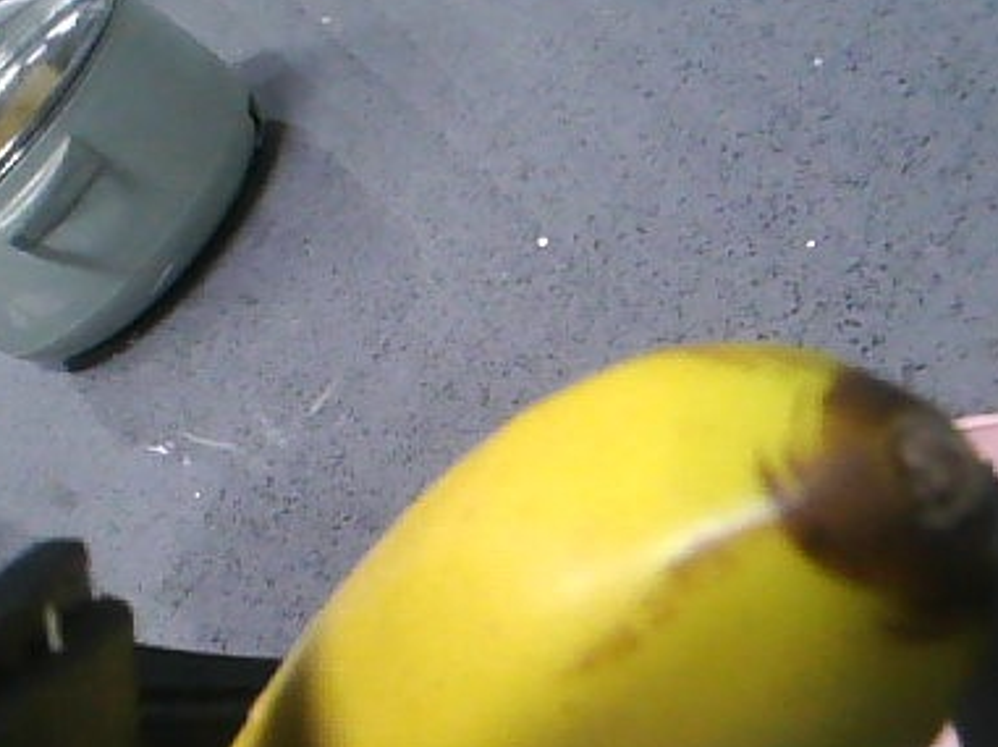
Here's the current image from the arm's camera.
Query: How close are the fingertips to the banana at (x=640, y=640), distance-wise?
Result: ~34 millimetres
